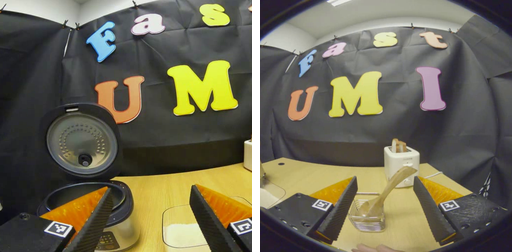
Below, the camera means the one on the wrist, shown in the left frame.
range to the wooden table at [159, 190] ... 58 centimetres.
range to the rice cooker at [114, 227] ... 21 centimetres.
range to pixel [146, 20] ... 78 centimetres.
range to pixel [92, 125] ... 38 centimetres.
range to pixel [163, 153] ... 77 centimetres.
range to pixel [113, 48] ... 88 centimetres.
